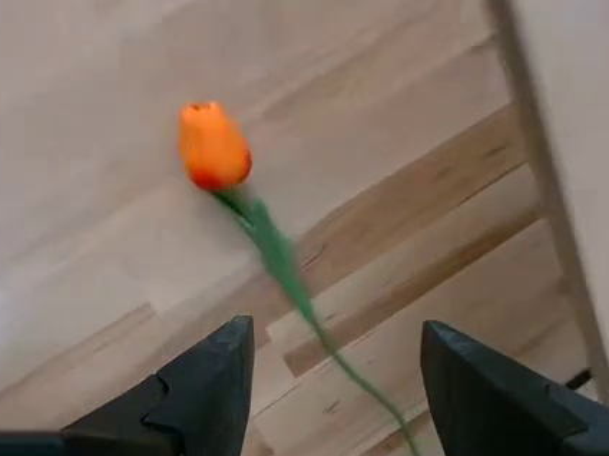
1. up or down, end-effector frame, gripper line to the orange flower at (x=215, y=148), how far
(in centimetres)
3.0 centimeters up
2. From the wrist camera, does the orange flower at (x=215, y=148) show up left or right of the gripper?
Left
3. Robot self-check: advance 20 centimeters in gripper direction; still short of the orange flower at (x=215, y=148)?
No
